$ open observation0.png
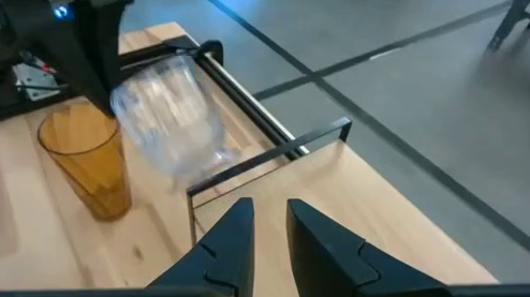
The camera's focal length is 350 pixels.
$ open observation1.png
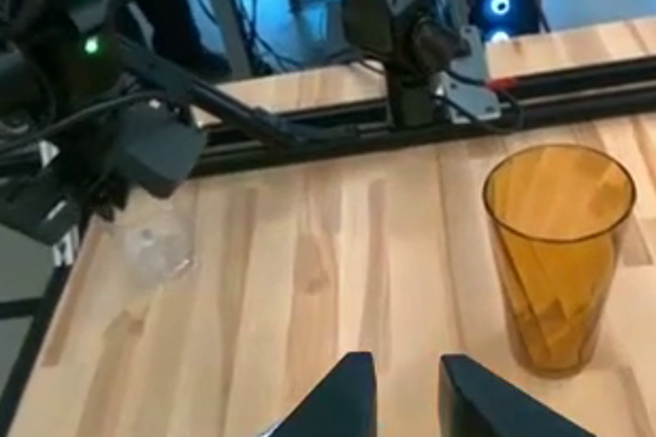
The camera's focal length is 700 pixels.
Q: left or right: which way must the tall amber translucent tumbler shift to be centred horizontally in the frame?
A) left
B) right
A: A
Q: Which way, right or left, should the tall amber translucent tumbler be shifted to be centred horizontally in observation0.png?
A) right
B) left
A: A
